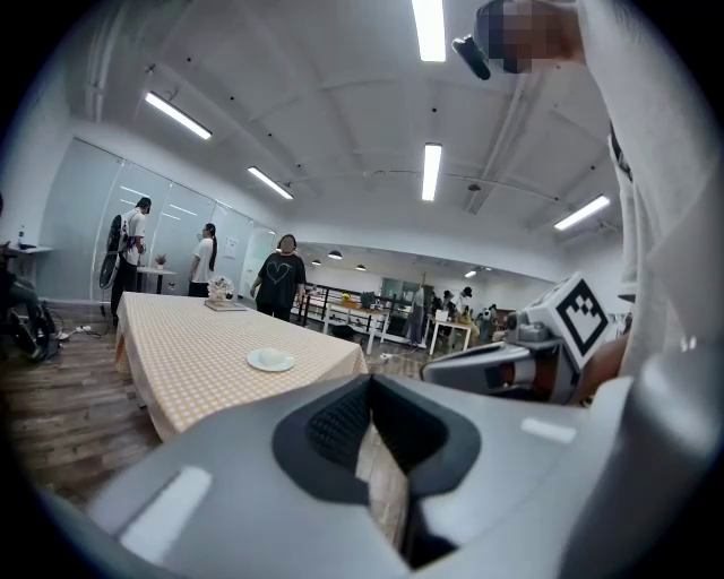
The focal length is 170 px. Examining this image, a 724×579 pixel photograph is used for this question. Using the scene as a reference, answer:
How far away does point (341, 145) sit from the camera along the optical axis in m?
2.72

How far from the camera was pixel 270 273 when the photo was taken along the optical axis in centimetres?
189.6

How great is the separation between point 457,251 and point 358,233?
2.41m

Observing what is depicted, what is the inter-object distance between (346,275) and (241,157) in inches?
180.46

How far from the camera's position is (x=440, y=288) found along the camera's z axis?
5455 mm

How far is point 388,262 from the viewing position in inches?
221.64

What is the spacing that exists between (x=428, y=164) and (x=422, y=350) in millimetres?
3427

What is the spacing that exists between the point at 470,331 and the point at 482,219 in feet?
8.60

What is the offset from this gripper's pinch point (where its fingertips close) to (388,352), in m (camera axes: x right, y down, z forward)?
(0.404, 1.081, 2.882)

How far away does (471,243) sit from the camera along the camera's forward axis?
3476 mm

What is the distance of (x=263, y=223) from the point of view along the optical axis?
416.3cm

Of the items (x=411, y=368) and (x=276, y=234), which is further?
(x=276, y=234)

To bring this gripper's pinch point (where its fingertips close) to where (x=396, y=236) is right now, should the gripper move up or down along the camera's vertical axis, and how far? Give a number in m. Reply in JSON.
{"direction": "up", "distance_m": 1.316}

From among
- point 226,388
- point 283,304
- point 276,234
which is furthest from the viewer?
point 276,234

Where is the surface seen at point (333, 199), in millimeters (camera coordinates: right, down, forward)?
(-917, -2541, 4411)

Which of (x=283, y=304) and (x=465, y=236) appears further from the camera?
(x=465, y=236)

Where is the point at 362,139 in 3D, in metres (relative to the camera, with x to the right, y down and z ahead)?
(-0.063, -2.795, 2.563)

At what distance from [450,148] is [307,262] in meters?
5.83

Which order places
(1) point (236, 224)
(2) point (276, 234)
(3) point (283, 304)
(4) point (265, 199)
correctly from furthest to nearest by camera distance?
(2) point (276, 234) → (4) point (265, 199) → (1) point (236, 224) → (3) point (283, 304)

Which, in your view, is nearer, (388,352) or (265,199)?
(388,352)

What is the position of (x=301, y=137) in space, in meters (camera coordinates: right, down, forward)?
(-1.255, -2.984, 2.554)

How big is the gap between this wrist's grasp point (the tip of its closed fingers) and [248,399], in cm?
36.7

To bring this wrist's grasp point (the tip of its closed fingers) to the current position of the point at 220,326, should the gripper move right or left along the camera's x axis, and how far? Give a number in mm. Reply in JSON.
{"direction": "left", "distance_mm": 676}

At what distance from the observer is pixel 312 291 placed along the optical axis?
378.2 cm

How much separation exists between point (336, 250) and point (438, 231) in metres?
3.37

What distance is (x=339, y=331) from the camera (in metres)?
3.36

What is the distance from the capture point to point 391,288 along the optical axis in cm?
550.9
